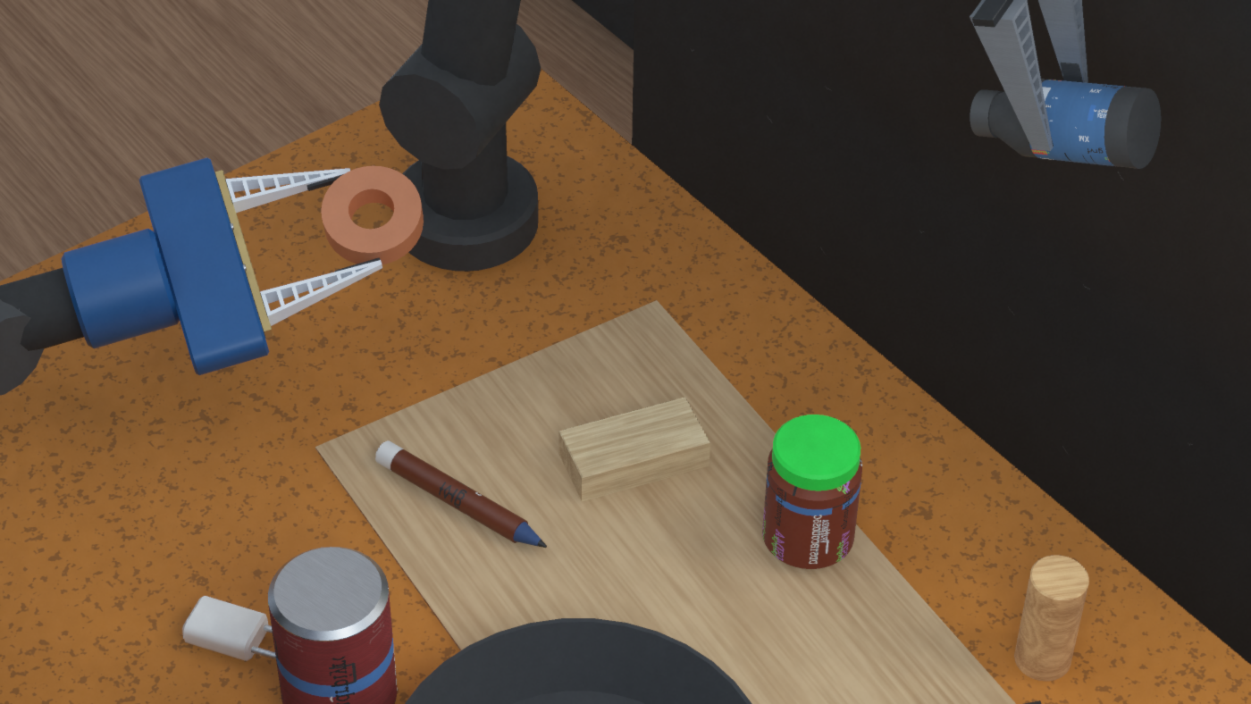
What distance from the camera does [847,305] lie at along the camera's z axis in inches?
84.76

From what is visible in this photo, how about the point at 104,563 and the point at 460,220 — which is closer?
the point at 104,563

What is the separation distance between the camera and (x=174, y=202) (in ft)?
5.812

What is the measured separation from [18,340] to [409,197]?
28.4cm

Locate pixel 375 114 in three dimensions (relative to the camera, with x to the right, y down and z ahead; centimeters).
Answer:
(-20.0, -19.0, 204.5)

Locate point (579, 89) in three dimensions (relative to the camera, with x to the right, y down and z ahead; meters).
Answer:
(-0.057, -0.326, 3.168)

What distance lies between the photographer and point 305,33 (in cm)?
323.9

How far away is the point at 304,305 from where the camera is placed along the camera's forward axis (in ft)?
5.746

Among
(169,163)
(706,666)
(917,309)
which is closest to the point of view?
(706,666)

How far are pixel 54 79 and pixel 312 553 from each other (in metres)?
1.731

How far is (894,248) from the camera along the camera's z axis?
2.057 meters

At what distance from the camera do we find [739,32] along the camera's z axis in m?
2.098

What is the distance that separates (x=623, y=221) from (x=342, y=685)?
52.3 centimetres

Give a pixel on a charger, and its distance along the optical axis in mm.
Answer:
(227, 629), 1658 mm

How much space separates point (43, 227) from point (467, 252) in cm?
122.1

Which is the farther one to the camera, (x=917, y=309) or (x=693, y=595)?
(x=917, y=309)

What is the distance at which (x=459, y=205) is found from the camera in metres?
1.898

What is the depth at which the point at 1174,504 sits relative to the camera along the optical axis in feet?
6.256
